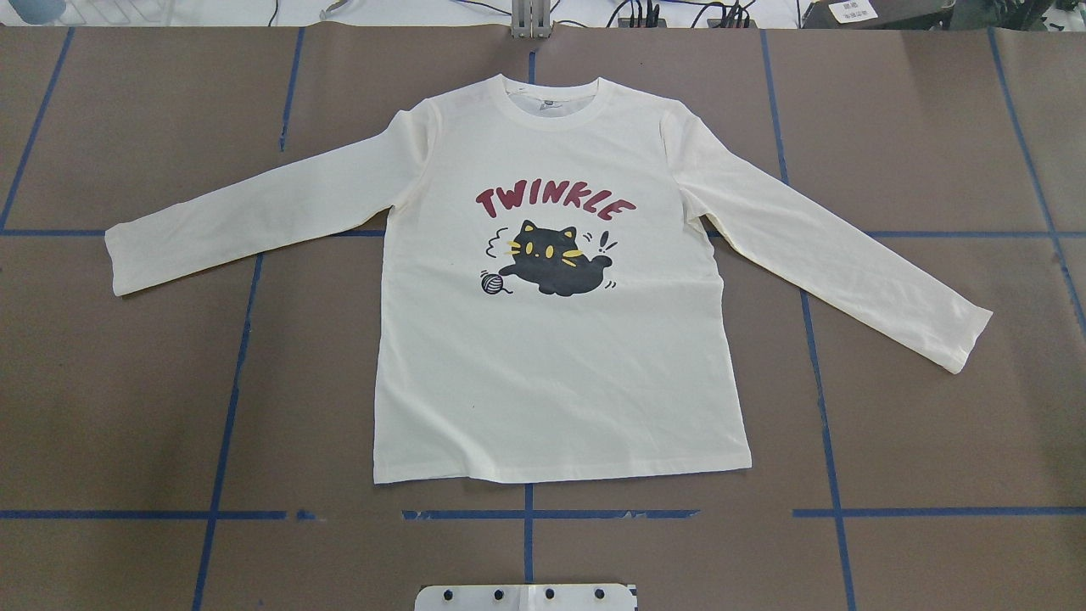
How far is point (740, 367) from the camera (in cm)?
82.6
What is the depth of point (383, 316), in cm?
84.9
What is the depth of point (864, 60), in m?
1.03
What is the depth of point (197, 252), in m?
0.87
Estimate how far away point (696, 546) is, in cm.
74.4
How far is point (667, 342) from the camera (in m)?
0.84
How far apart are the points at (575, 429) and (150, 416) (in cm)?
56.8
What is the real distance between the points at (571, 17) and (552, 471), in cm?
89.0
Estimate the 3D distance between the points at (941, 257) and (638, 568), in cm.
64.2
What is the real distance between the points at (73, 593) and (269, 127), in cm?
69.3
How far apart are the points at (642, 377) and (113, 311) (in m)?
0.76
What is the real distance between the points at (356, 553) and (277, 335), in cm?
31.6
